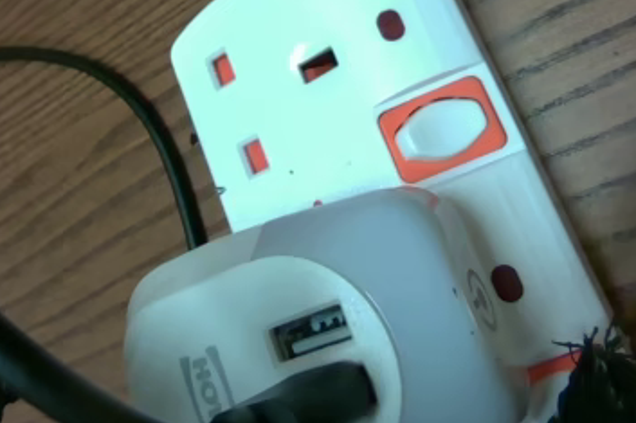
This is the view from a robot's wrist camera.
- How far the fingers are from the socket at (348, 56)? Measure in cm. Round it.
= 6
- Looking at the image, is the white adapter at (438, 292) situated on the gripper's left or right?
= right
